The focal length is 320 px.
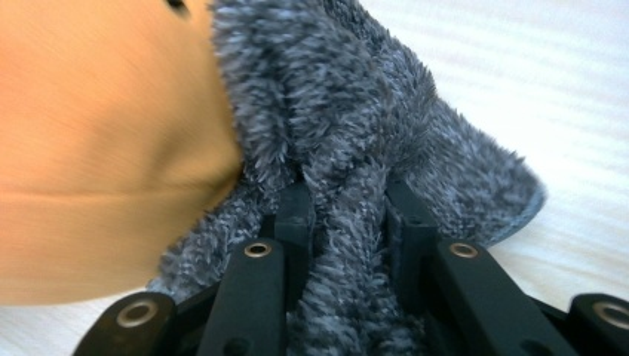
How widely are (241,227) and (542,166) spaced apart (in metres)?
0.127

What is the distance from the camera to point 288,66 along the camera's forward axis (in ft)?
0.279

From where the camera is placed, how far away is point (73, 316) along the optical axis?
13.1 centimetres

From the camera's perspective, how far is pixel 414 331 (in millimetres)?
76

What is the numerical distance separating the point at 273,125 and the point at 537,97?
0.133 m

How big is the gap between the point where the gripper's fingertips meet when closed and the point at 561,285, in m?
0.090

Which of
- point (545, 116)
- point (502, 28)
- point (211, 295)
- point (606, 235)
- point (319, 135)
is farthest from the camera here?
point (502, 28)

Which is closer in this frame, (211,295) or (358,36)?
(211,295)

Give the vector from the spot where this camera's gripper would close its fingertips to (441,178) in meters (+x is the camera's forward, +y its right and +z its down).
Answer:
(0.000, 0.036, -0.006)

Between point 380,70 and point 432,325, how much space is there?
0.234 ft

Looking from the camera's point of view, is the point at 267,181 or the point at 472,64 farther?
the point at 472,64

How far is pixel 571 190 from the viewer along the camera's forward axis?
132mm

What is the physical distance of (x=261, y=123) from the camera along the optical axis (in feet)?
0.281

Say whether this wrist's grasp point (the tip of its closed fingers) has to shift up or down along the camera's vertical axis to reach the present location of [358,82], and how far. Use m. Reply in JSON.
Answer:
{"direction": "up", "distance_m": 0.033}

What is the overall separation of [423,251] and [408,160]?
4.3 centimetres

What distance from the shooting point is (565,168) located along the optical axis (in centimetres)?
13.5

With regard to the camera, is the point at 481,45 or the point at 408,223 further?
the point at 481,45

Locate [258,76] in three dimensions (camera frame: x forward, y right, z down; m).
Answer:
(0.083, -0.014, -0.026)

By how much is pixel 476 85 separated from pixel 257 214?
12.5cm

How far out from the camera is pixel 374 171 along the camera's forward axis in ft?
0.293

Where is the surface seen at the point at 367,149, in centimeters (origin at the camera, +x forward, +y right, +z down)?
(8.9, 1.5, -0.8)

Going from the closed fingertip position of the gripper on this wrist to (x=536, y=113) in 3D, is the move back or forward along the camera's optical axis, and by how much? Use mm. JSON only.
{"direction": "forward", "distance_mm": 34}

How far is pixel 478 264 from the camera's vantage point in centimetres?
6.5

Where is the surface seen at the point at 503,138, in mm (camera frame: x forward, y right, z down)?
(142, 84, -17)

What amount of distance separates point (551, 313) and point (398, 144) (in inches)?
2.20

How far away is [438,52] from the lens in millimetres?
163

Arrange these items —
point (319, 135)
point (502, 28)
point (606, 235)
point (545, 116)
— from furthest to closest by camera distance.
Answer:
point (502, 28) > point (545, 116) > point (606, 235) > point (319, 135)
